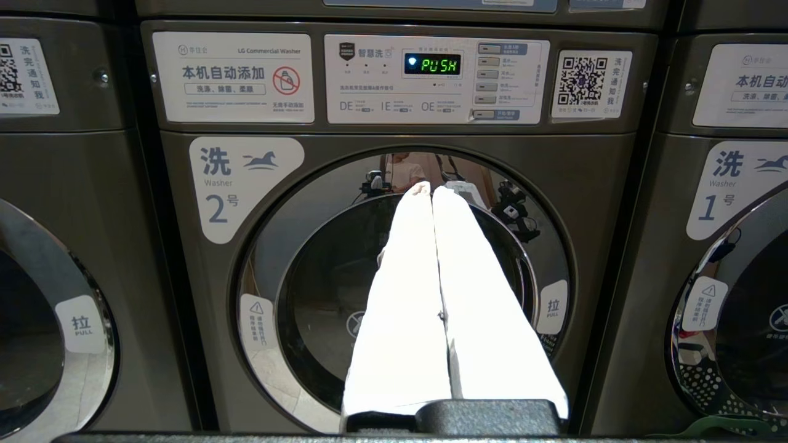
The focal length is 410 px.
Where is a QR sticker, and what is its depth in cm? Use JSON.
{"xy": [592, 69], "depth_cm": 53.0}
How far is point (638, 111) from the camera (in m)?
0.566
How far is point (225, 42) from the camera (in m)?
0.477
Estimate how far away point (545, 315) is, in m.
0.665
